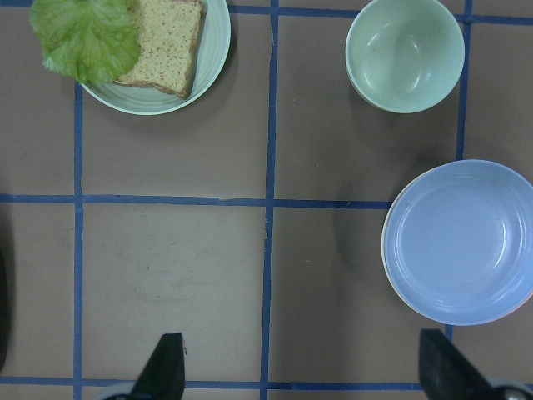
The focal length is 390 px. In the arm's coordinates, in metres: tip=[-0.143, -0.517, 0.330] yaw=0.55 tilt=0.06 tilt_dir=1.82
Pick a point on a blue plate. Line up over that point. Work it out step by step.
Blue plate: pixel (458, 239)
Going straight down, the gripper lands at: (273, 234)
Error right in the image ≈ 0.236 m
Error up in the image ≈ -0.007 m
Image right, in the arm's axes = (cos(yaw), sin(yaw)) = (cos(0.55), sin(0.55)) = (0.853, 0.523)
Image up, in the arm's axes = (-sin(yaw), cos(yaw)) = (-0.523, 0.853)
Move = error right · image right + error up · image up = 0.236 · (0.853, 0.523) + (-0.007) · (-0.523, 0.853) = (0.205, 0.117) m
New position = tip + move = (-0.143, -0.517) + (0.205, 0.117) = (0.062, -0.400) m
Distance to move = √(0.205² + 0.117²) = 0.236 m
Lined up already (within 0.02 m)? 0.236 ≥ 0.02, so no
